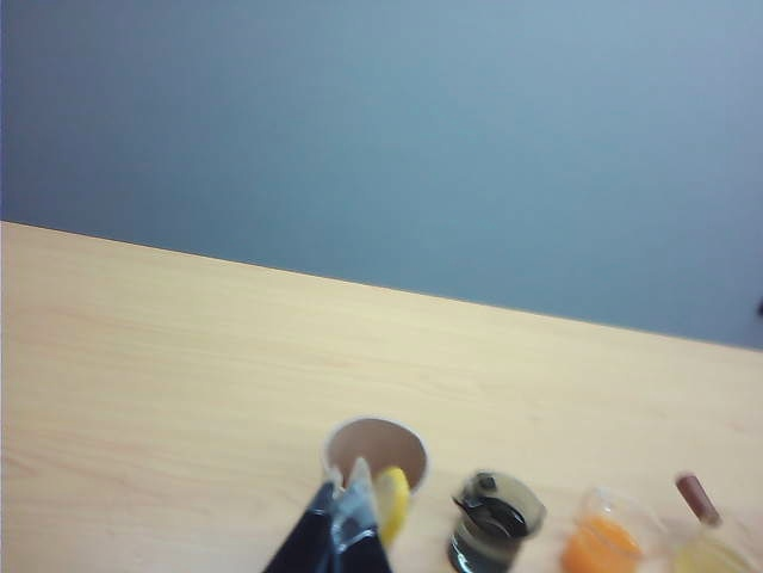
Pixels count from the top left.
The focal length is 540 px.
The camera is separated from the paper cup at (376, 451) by thirty-nine centimetres.
